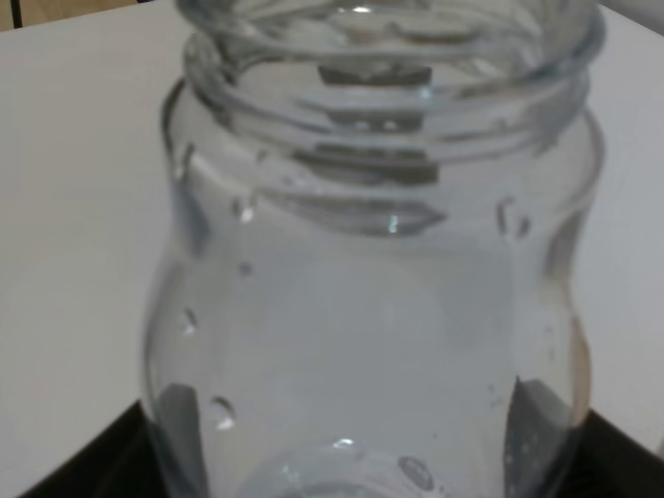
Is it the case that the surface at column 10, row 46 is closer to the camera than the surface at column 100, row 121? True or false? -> false
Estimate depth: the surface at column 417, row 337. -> 26.3cm
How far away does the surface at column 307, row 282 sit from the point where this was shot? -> 28.1cm
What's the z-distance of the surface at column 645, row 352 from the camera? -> 28.4cm
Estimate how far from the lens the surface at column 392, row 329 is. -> 26.4cm
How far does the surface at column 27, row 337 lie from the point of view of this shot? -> 28.8cm
